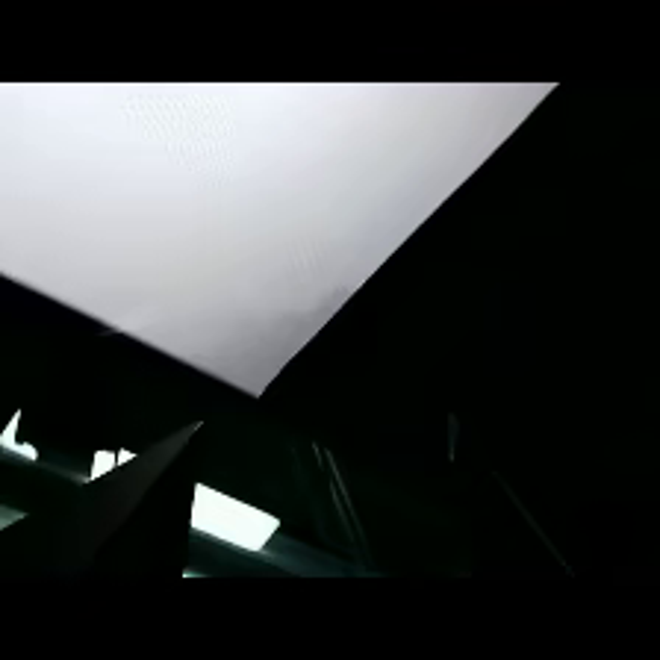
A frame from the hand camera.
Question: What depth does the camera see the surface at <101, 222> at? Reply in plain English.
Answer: 17.4 centimeters or so.

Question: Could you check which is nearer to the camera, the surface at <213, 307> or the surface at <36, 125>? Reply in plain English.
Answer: The surface at <36, 125> sits closer.

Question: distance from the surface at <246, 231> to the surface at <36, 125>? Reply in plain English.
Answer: I get 5.5 centimeters.

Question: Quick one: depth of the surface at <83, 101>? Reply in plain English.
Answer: Maybe 16.2 centimeters.

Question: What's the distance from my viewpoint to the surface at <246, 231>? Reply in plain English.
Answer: I'd estimate 18.2 centimeters.

